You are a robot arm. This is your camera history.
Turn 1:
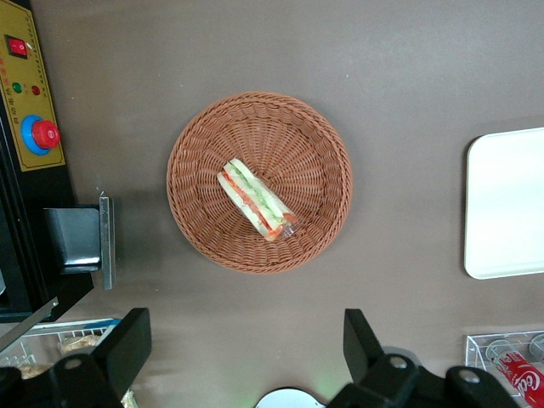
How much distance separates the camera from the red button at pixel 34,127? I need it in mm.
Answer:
478 millimetres
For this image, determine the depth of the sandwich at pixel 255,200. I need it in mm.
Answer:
490 millimetres
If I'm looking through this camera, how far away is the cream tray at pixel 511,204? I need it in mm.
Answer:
573 millimetres
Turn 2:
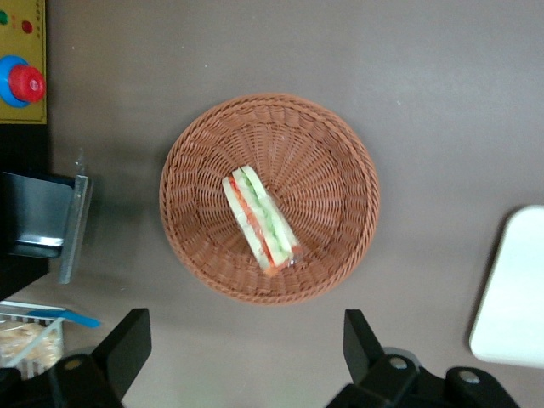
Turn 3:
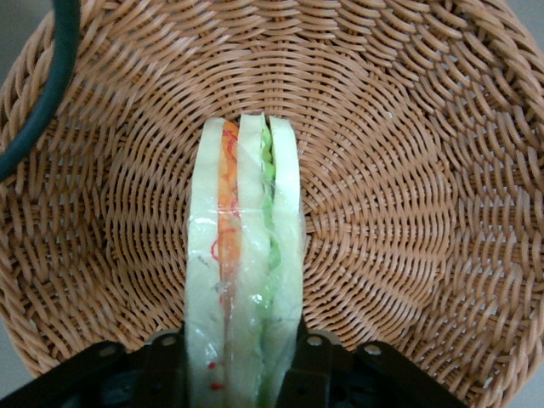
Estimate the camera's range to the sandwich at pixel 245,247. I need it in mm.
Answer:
132 millimetres
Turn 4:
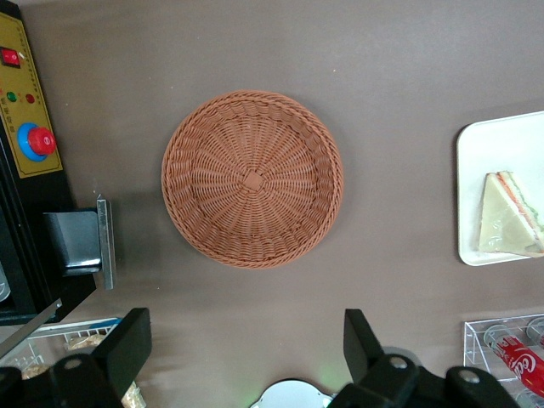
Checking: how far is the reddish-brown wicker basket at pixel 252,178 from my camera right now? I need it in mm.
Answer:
569 millimetres
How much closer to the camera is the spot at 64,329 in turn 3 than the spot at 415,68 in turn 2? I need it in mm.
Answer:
255 millimetres
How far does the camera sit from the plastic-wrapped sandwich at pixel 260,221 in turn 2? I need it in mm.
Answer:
412 millimetres
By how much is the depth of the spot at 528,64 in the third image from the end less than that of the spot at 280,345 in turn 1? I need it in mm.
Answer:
239 millimetres
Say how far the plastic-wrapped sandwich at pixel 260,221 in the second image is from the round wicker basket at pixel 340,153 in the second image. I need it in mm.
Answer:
140 millimetres
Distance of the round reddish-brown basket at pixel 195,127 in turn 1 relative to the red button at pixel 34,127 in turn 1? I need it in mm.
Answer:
232 millimetres
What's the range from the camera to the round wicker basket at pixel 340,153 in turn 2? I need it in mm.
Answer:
439 millimetres
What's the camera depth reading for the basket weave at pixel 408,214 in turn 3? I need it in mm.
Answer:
196 millimetres
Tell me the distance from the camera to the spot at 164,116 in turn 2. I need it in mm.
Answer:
468 millimetres
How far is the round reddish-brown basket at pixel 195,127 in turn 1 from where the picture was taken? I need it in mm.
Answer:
501 millimetres
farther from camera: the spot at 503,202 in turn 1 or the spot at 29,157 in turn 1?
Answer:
The spot at 503,202 in turn 1
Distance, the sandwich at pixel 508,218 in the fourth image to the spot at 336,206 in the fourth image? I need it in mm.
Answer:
323 millimetres
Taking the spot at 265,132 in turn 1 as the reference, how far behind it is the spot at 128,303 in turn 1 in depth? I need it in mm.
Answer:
111 millimetres
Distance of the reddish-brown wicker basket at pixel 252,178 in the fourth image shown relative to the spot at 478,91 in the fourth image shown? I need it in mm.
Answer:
399 millimetres
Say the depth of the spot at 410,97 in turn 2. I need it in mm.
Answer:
446 millimetres
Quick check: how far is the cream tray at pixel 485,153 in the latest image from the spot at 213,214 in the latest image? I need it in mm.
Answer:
483 millimetres
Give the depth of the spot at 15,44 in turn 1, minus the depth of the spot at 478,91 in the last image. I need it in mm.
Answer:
-74 millimetres
